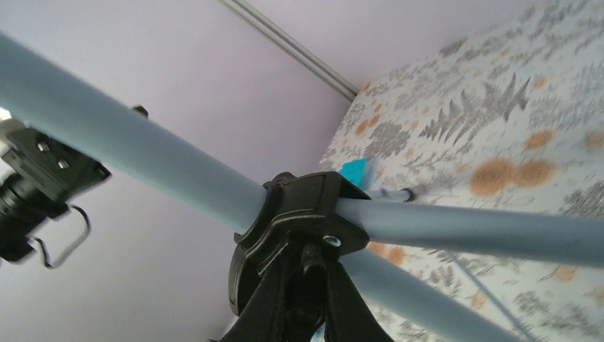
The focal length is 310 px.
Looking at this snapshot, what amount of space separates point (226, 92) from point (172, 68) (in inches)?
5.09

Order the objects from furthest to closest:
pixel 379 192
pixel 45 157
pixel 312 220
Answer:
pixel 379 192
pixel 45 157
pixel 312 220

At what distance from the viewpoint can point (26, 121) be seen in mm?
85

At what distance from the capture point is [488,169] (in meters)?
0.330

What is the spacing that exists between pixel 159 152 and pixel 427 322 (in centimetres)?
13.0

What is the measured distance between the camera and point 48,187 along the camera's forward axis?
279mm

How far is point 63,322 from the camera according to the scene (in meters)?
0.626

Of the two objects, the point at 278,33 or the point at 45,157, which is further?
the point at 278,33

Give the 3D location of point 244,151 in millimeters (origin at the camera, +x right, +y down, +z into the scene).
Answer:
(-144, -55, 755)

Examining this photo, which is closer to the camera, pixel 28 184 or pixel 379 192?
pixel 28 184

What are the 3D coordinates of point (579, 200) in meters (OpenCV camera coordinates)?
(0.221, 0.021, 0.242)

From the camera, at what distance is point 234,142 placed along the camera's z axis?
2.446 ft

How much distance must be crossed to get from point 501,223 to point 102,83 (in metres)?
0.764

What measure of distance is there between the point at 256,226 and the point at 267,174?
684 millimetres

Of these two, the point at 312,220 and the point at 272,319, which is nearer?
the point at 272,319

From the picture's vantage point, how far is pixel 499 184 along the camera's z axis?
0.309 meters

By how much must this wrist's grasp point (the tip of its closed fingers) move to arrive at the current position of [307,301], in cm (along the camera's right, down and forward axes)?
(-0.1, 0.1, -1.1)

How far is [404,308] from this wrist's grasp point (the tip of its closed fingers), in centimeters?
5.9

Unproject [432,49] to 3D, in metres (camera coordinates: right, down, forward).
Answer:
(0.241, -0.232, 0.567)

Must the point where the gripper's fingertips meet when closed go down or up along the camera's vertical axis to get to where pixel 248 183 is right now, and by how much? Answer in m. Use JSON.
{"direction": "up", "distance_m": 0.031}

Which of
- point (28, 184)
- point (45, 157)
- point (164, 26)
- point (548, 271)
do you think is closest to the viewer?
point (548, 271)

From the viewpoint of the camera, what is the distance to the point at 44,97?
8.2cm

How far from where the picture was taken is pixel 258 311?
0.064m

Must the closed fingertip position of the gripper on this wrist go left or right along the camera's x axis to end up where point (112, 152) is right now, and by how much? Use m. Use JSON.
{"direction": "left", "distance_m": 0.058}

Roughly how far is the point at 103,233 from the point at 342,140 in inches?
22.15

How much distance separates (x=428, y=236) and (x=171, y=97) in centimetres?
71.7

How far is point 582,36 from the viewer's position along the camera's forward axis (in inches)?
12.63
